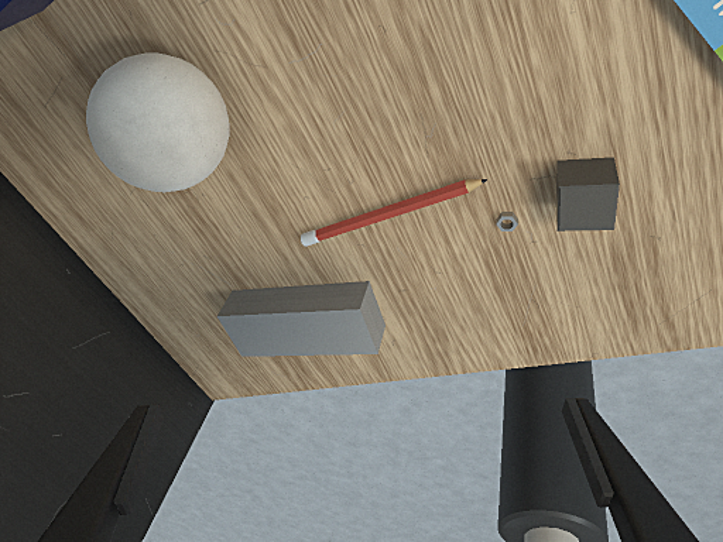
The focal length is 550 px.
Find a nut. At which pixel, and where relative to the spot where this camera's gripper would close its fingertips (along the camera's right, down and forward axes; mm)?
[510, 225], offset (79, -55, 169)

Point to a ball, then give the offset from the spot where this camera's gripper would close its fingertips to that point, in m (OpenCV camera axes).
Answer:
(157, 122), offset (-0.088, -0.095, 0.111)

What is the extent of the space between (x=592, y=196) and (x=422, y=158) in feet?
0.275

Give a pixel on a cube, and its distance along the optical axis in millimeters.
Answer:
(586, 194), 246 millimeters

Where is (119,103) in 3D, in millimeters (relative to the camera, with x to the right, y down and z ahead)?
(-103, -71, 234)

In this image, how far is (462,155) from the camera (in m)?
0.276

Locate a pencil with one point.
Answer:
(391, 211)

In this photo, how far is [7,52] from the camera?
0.298 metres

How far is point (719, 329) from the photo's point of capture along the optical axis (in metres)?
0.309

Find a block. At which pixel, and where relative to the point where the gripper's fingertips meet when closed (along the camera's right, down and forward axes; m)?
(304,321), offset (-0.036, 0.001, 0.223)

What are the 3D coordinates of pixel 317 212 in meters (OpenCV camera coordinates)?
(-0.026, -0.034, 0.321)

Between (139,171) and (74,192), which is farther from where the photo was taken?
(74,192)

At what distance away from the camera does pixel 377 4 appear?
23.8cm

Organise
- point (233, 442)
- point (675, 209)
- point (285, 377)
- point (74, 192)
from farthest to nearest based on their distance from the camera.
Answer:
1. point (233, 442)
2. point (285, 377)
3. point (74, 192)
4. point (675, 209)

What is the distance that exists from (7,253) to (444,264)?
11.27 inches

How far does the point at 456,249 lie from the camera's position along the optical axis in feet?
1.033

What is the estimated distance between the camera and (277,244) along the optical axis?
0.345 m

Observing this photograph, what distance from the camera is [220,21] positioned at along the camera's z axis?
25.9cm

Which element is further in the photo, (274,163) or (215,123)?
(274,163)

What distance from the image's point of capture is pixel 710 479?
1.883 m

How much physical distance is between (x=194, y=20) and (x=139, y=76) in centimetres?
4.6

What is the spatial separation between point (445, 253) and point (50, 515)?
30.5cm
